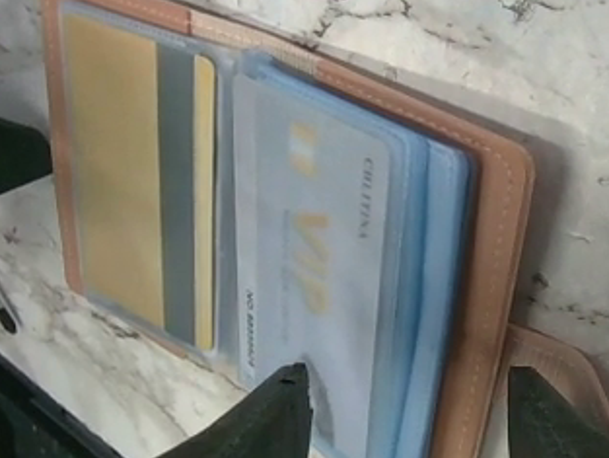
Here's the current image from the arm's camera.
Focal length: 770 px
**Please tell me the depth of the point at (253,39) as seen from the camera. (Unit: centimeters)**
around 19 centimeters

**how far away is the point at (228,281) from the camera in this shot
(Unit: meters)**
around 0.21 meters

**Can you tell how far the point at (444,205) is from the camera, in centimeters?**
around 15 centimeters

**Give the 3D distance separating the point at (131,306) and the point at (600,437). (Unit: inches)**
around 7 inches

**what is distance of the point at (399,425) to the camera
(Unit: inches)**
around 7 inches

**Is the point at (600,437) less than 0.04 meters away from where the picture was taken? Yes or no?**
no

